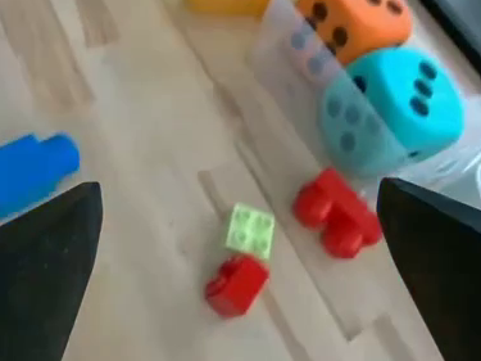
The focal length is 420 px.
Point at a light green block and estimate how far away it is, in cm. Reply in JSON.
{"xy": [252, 226], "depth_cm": 28.6}
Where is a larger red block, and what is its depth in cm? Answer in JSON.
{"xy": [331, 207], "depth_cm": 31.1}
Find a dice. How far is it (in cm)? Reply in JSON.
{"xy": [350, 5], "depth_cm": 33.8}
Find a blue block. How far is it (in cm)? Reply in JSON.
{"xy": [21, 171], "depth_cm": 24.1}
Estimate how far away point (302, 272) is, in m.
0.305
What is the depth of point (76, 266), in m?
0.089
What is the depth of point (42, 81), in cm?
30.8
